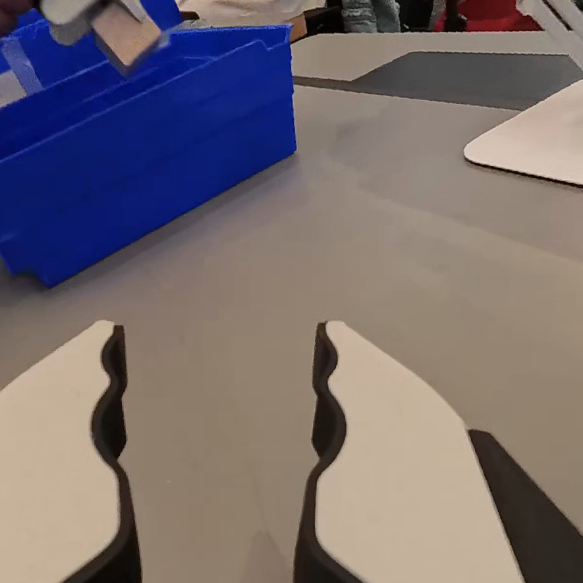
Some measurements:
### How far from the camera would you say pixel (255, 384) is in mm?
272mm

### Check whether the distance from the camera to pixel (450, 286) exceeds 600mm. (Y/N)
N

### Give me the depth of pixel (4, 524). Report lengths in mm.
65mm

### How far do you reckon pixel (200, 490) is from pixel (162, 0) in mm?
980mm

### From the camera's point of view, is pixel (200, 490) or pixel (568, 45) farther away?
pixel (568, 45)

